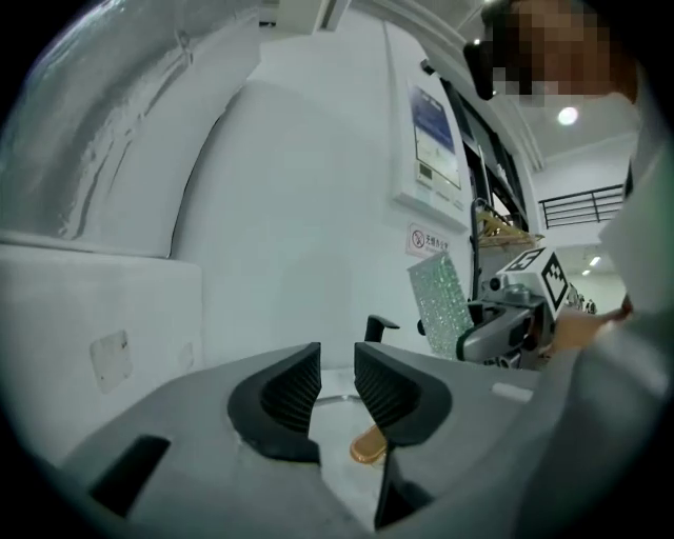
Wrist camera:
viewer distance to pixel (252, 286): 352mm
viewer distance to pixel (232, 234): 339mm
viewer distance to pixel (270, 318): 360mm
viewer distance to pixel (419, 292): 187mm
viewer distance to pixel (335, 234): 430mm
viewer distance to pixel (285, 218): 385mm
